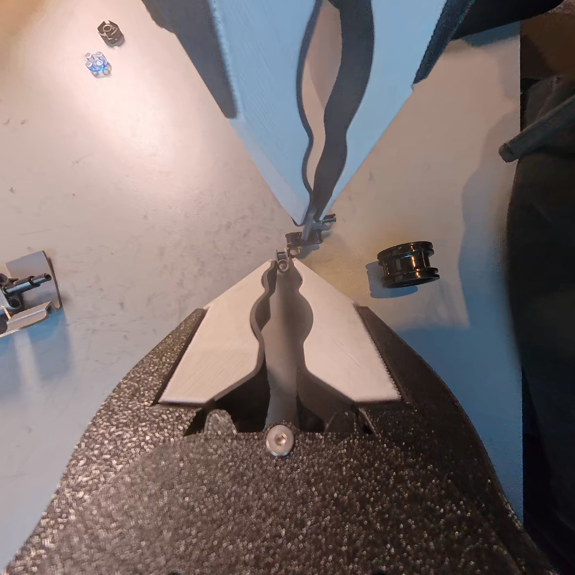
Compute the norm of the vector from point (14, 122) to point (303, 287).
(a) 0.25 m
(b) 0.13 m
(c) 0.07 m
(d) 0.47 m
a
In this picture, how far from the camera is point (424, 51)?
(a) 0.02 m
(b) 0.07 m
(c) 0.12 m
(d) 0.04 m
b
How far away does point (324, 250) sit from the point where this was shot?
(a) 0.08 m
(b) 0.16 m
b
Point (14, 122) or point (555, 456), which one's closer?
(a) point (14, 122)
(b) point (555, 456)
b
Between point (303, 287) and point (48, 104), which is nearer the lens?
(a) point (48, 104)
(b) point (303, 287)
b
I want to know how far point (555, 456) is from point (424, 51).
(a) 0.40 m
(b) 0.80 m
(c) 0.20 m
c
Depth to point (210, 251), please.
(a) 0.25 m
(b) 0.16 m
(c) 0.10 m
b
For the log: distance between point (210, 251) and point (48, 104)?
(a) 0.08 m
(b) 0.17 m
b
